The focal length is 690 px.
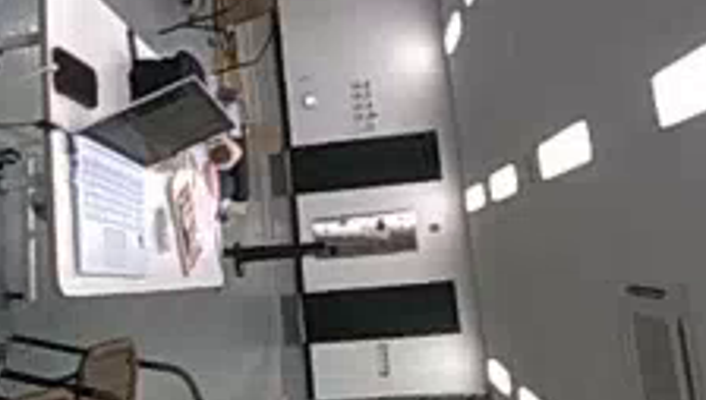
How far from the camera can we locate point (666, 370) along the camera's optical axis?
3.911 metres

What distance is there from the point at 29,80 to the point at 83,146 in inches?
58.58

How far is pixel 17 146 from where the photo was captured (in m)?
2.200

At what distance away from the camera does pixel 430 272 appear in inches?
322.07

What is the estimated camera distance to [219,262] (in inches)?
82.34

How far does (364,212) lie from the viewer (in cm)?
822.2

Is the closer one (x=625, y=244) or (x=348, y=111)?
(x=625, y=244)

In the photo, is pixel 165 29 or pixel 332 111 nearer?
pixel 165 29

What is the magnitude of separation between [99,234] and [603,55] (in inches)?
145.83

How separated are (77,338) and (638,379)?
10.585 ft

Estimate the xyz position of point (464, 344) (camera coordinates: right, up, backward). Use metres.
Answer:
(1.223, -1.632, -8.170)

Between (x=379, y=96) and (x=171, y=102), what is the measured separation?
713.2cm

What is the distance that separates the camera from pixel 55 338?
241.8 cm

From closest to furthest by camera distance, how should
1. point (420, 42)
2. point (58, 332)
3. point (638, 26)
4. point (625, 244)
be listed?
point (58, 332), point (638, 26), point (625, 244), point (420, 42)

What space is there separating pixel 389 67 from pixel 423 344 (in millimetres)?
3253

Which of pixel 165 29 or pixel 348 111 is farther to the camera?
pixel 348 111

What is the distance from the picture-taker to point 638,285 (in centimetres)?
409.7

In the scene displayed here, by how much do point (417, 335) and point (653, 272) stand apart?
453.8 cm

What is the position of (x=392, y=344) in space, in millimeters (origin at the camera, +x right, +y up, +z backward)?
(416, -1669, -8220)

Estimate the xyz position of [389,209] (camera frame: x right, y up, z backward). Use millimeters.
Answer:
(389, -99, -8218)

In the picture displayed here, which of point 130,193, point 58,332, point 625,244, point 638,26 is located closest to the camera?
point 130,193

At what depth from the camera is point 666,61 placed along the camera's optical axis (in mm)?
3513

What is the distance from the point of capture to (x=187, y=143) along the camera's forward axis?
4.653 ft
